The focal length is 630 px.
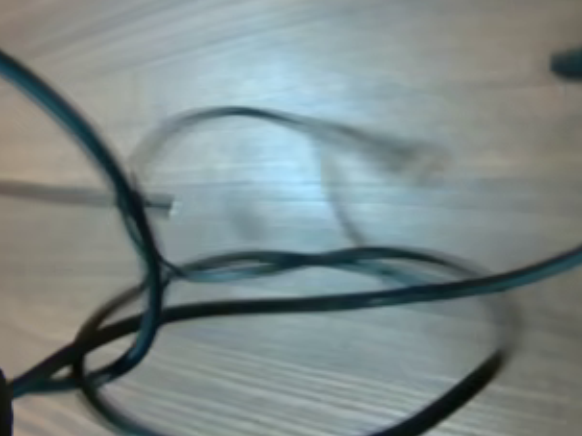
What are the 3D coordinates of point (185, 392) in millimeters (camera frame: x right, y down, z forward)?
(-82, 135, 500)

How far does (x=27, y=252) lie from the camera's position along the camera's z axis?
0.646 m

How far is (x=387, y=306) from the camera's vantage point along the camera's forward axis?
0.394 meters

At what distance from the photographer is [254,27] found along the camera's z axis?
467 millimetres

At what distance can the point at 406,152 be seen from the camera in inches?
15.26

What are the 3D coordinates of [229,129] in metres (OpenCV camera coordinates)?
(-0.047, -0.069, 0.480)

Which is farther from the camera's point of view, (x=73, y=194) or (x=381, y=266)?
(x=73, y=194)

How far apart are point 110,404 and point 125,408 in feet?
0.070

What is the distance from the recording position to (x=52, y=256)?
24.32 inches

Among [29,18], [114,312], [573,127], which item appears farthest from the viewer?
[29,18]

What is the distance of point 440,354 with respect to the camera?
1.221 ft

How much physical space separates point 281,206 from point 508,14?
19.8 cm

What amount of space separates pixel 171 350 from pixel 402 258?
0.722 feet

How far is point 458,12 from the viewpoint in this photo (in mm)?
368

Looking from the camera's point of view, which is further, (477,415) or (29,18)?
(29,18)

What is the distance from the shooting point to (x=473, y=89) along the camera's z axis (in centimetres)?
36.1

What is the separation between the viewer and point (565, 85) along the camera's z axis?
0.329 metres

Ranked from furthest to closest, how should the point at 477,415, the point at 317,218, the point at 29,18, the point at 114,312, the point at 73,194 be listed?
the point at 29,18
the point at 73,194
the point at 114,312
the point at 317,218
the point at 477,415

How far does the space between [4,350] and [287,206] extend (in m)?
0.393

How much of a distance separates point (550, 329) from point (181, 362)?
0.943ft

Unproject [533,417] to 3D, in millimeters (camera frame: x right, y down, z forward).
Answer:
(131, 107, 339)

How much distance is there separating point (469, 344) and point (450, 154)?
0.111 metres

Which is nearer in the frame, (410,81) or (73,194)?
(410,81)
